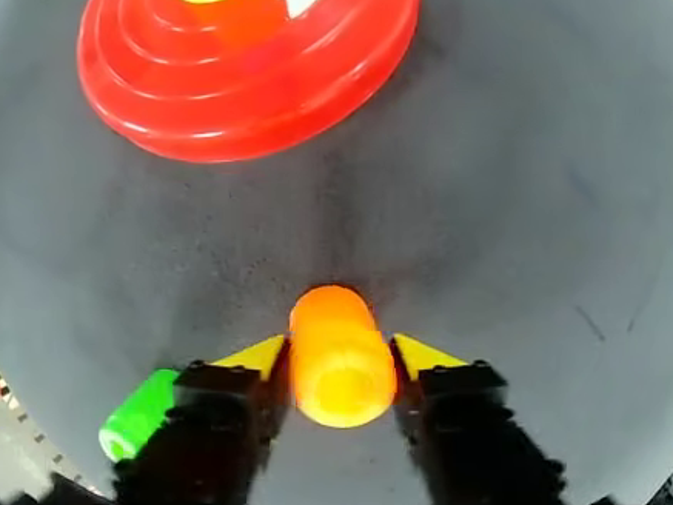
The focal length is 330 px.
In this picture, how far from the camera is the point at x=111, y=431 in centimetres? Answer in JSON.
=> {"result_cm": 8.5}
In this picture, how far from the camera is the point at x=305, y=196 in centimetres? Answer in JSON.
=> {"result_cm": 12.4}
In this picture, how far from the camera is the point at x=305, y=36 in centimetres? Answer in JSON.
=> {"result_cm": 9.6}
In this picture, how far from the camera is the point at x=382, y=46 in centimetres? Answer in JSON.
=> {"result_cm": 9.9}
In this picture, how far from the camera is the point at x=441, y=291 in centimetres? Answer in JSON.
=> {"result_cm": 12.7}
